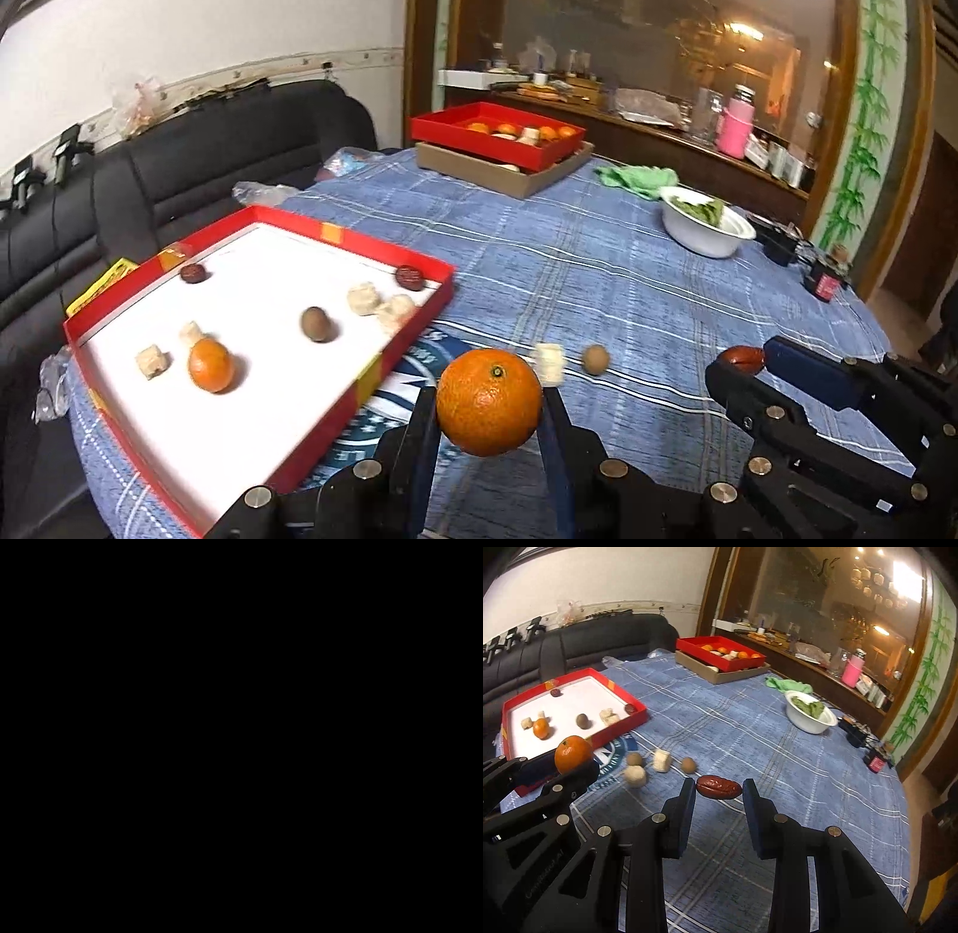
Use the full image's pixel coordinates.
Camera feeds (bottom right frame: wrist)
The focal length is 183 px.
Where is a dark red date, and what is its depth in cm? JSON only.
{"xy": [719, 787], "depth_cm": 11.7}
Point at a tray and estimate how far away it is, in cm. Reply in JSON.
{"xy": [638, 716], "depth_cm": 28.6}
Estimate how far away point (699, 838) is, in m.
0.180
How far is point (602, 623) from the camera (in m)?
0.881
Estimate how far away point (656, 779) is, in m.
0.228
